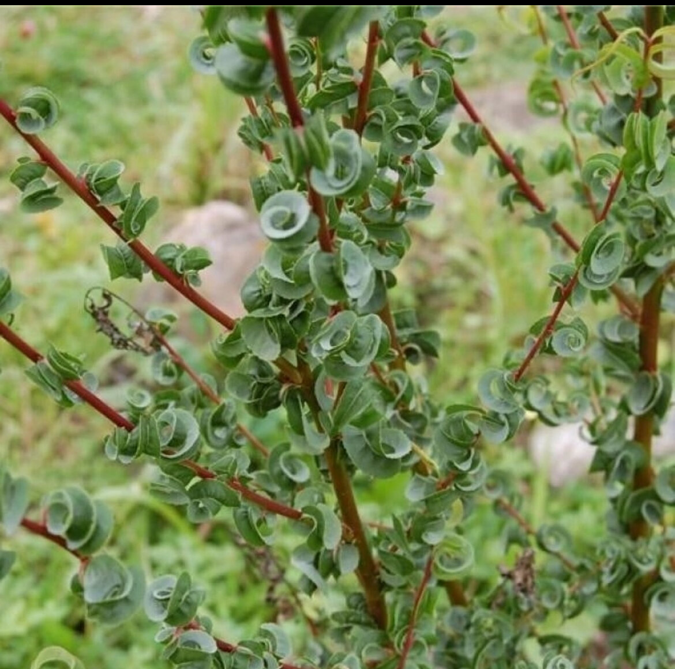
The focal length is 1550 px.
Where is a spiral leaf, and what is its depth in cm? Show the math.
Position in the image: (111, 589)
Edges: (96, 555), (124, 620)
Size in pixels = √((124 − 96)² + (620 − 555)²) = 71 px
Physical size ≈ 3.3 cm
Depth = focal length × physical size / size in pixels = 1550 × 3.3 / 71 = 72.0 cm
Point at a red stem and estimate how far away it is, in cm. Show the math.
Position in the image: (527, 186)
Edges: (422, 34), (632, 317)
Size in pixels = √((632 − 422)² + (317 − 34)²) = 352 px
Physical size ≈ 23.4 cm
Depth = focal length × physical size / size in pixels = 1550 × 23.4 / 352 = 103.0 cm
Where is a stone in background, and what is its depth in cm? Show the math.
Position in the image: (222, 249)
Edges: (174, 309), (247, 210)
Size in pixels = √((247 − 174)² + (309 − 210)²) = 123 px
Physical size ≈ 18.5 cm
Depth = focal length × physical size / size in pixels = 1550 × 18.5 / 123 = 233.1 cm
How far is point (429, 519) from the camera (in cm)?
94.3
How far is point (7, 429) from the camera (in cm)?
201.7
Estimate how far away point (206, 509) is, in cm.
86.8
